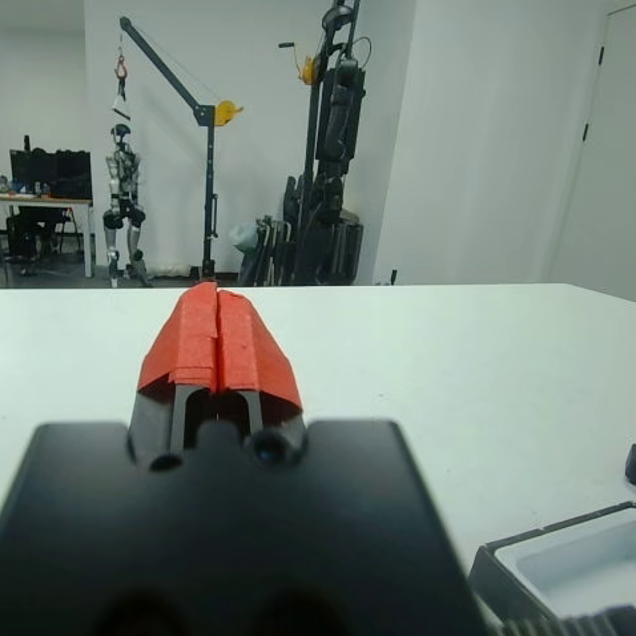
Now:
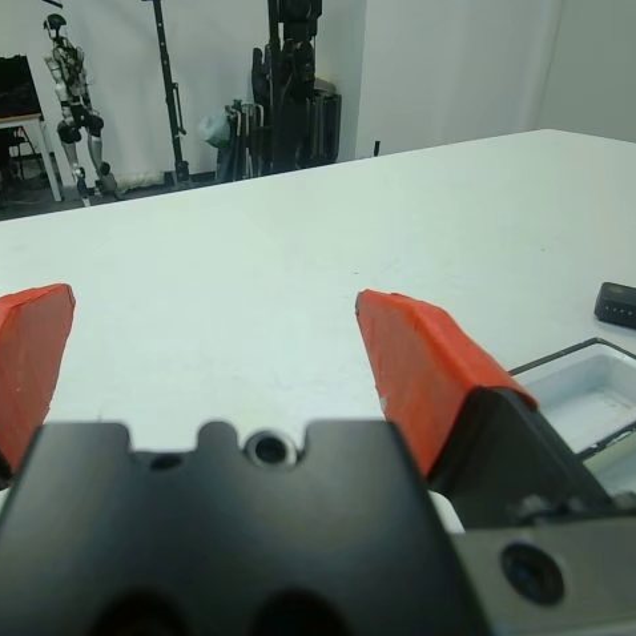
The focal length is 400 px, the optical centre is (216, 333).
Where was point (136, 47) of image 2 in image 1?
[186, 160]
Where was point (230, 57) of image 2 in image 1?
[266, 181]
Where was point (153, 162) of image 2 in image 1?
[183, 257]
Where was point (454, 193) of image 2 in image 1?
[474, 330]
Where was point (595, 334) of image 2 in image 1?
[629, 498]
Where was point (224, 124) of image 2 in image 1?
[253, 234]
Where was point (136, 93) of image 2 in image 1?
[179, 197]
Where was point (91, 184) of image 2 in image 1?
[122, 266]
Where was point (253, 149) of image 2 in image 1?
[277, 259]
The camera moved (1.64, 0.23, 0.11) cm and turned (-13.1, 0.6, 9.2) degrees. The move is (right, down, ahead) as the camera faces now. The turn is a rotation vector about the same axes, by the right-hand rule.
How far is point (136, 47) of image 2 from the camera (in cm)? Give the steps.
Match in image 1: (186, 160)
Lens distortion: small
Without the rotation = (186, 160) rotated by (13.1, -0.6, -9.2) degrees = (138, 46)
Disparity in x = 138 - 136 = 2 px, too small to triangulate
Depth ≈ 246.6 cm
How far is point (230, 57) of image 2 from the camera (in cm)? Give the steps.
Match in image 1: (266, 181)
Lens distortion: small
Without the rotation = (266, 181) rotated by (13.1, -0.6, -9.2) degrees = (232, 58)
Disparity in x = 232 - 230 = 2 px, too small to triangulate
Depth ≈ 256.8 cm
